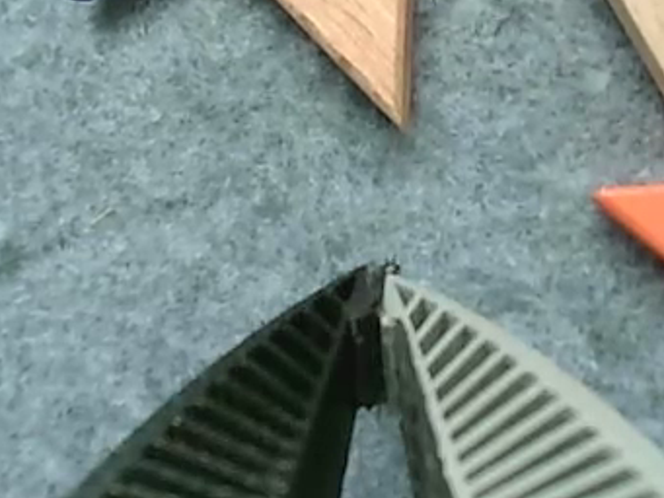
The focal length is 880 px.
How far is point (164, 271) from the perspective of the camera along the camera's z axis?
0.486 ft

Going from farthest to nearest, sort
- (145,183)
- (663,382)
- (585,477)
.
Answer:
1. (145,183)
2. (663,382)
3. (585,477)

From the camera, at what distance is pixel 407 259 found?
0.138m

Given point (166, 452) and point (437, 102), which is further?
point (437, 102)

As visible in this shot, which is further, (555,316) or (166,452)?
(555,316)

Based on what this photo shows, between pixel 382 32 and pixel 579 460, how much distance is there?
0.069 m

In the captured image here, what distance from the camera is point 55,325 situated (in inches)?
6.02

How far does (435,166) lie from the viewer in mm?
137

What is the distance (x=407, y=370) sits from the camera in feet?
0.368

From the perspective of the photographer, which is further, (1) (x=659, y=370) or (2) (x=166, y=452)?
(1) (x=659, y=370)

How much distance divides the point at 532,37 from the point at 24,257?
91 mm

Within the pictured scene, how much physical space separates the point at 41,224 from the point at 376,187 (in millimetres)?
57

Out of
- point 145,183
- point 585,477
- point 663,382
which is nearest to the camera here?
point 585,477

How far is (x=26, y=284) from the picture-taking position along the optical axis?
0.506ft

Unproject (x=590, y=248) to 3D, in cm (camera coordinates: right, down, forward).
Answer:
(3.9, 0.0, 13.1)

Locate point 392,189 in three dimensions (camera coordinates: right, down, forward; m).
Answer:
(0.009, -0.009, 0.139)

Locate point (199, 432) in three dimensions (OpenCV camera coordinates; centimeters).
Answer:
(-1.4, 1.9, 9.9)

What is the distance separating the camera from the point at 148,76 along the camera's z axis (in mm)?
149

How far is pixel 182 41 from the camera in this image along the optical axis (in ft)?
0.484

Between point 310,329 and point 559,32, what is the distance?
6.0 cm

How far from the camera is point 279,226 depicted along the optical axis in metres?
0.143

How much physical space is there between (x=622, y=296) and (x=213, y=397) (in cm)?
6.3

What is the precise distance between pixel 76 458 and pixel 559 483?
9.2 cm
